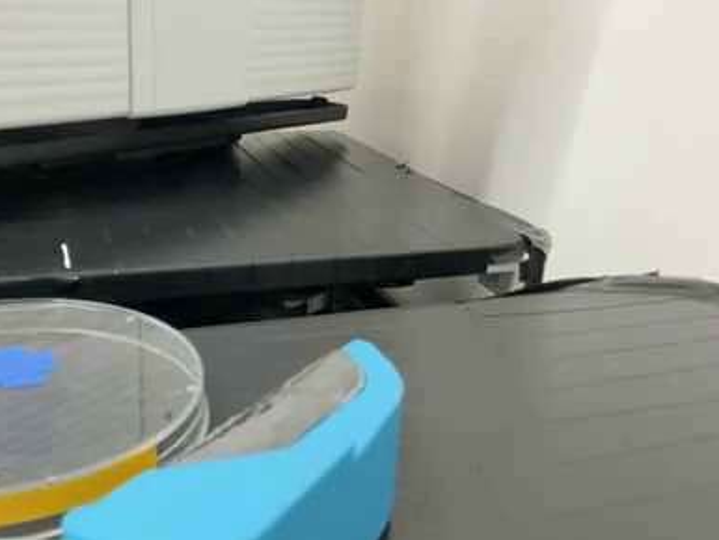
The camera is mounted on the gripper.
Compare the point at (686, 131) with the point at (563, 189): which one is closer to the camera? the point at (686, 131)
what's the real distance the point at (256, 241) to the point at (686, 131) 19.4 centimeters
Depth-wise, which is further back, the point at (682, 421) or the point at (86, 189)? the point at (86, 189)
